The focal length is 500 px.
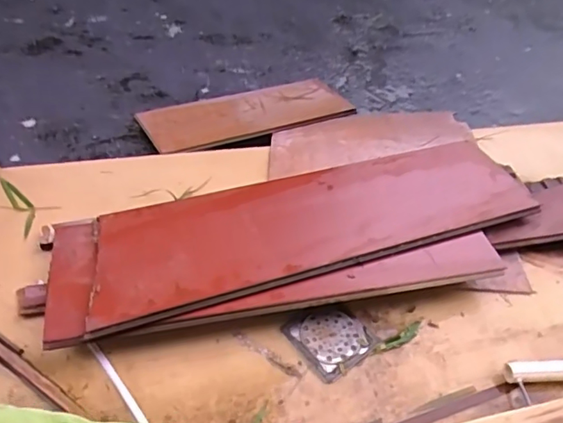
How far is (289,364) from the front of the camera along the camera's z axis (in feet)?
2.161

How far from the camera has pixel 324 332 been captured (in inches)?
27.08

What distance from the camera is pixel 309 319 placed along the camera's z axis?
0.696 m

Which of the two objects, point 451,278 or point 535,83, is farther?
point 535,83

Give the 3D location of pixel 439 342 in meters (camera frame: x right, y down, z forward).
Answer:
(0.220, 0.182, 0.698)

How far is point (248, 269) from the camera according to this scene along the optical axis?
0.678 m

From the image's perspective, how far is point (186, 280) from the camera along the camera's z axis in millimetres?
670

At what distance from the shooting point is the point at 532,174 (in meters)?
0.910

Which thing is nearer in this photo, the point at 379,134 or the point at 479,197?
the point at 479,197

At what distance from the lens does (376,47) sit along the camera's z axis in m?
1.377

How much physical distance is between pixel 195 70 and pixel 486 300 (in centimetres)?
87.5

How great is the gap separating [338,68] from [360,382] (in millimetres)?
868

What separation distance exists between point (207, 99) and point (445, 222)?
0.647 m

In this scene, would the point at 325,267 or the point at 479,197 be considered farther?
the point at 479,197

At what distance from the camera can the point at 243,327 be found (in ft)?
2.247

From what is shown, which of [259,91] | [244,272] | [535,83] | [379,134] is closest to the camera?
[244,272]

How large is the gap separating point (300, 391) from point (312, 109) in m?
0.667

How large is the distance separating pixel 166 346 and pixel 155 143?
0.536 m

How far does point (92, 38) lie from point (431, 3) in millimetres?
1020

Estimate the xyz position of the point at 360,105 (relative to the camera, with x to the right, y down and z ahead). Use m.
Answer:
(0.183, -0.246, 1.164)

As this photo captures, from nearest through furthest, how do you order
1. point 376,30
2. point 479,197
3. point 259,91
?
point 479,197 → point 259,91 → point 376,30

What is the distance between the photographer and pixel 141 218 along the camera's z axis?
726mm

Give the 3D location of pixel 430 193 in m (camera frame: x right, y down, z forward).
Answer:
(0.238, -0.029, 0.800)
